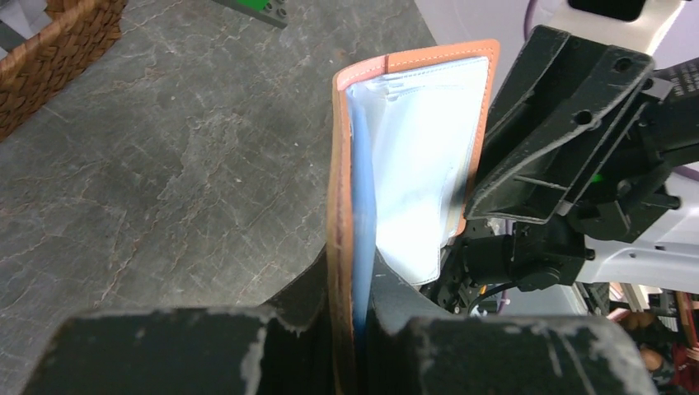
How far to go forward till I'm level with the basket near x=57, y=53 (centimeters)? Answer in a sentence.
The gripper's remaining advance to be level with the basket is 7.8 cm.

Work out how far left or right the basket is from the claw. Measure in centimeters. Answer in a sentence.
I need to move sideways to line up with the basket, and the move is 13.8 cm to the left.

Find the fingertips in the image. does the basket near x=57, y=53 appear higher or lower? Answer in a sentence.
The basket near x=57, y=53 is higher in the image.

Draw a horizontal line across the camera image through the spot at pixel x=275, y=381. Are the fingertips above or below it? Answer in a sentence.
In the camera image, the fingertips are above the spot at pixel x=275, y=381.

